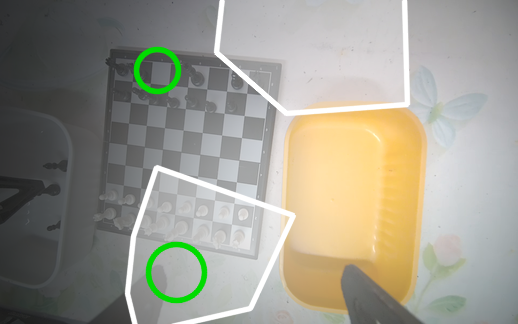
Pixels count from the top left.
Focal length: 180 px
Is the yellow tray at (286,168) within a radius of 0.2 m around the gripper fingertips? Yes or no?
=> Yes
